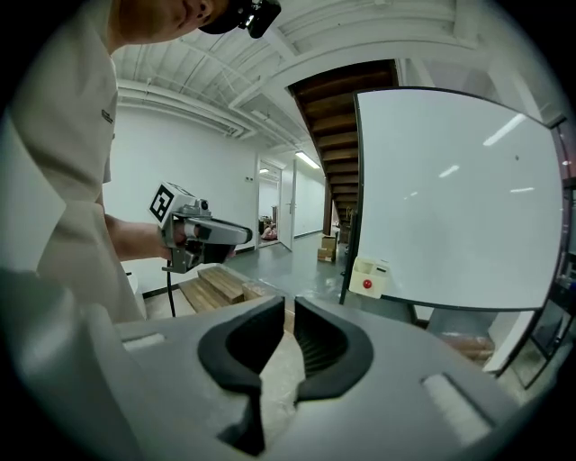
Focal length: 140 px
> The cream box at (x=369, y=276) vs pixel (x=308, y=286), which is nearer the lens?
The cream box at (x=369, y=276)
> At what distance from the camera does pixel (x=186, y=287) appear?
1.53 m
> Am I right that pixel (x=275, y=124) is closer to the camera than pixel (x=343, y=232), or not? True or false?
True
